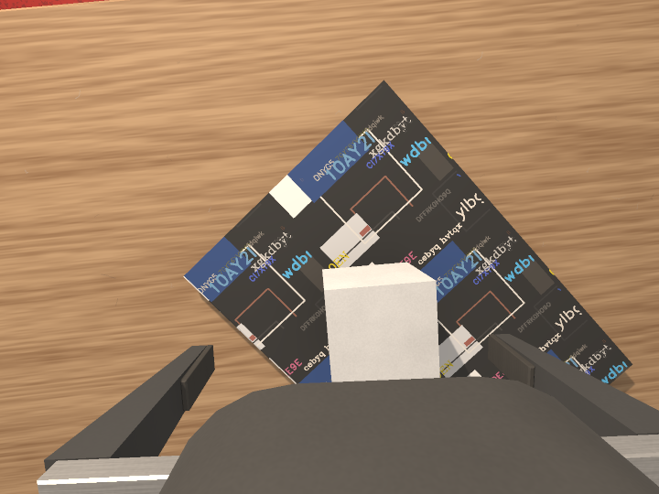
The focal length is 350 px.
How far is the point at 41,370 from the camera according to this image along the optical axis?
20.1cm

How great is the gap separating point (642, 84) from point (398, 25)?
5.47 inches

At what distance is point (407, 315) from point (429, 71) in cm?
13.1

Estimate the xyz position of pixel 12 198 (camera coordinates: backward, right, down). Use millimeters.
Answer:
(-188, -170, -26)

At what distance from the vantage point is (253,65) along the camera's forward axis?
0.607 feet

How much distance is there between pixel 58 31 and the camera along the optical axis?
179mm

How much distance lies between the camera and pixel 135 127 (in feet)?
0.612

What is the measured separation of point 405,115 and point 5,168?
21.3 centimetres

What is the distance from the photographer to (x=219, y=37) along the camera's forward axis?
183 mm

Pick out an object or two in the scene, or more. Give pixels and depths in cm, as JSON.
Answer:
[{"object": "book", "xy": [385, 219], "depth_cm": 18.8}, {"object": "block", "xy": [381, 323], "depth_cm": 14.7}]

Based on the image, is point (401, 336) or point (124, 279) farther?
point (124, 279)

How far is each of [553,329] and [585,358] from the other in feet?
0.087

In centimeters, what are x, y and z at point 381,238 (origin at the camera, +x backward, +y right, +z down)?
(-18.9, 2.8, -0.5)

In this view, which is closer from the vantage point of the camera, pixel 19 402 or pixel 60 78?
pixel 60 78

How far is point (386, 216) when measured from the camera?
18.8 centimetres

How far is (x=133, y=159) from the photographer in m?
0.188

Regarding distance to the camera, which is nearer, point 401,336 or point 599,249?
point 401,336

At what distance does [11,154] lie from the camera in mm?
186
